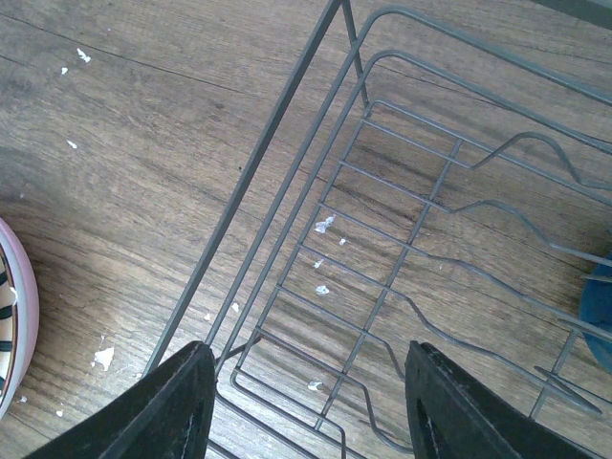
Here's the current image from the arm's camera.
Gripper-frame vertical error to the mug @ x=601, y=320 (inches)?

For the arm to point straight at the mug @ x=601, y=320, its up/down shift in gripper coordinates is 2.4 inches down.

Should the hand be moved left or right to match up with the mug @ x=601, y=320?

Right!

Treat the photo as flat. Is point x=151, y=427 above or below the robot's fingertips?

Point x=151, y=427 appears below the robot's fingertips in the photo.

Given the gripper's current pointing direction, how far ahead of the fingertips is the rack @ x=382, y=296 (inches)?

4.8 inches more.

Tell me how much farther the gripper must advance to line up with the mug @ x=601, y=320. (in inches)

3.8 inches ahead.

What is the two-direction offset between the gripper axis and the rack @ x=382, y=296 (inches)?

It's 1.8 inches to the right and 2.5 inches down in the gripper's frame.

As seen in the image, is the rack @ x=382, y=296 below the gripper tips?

No.

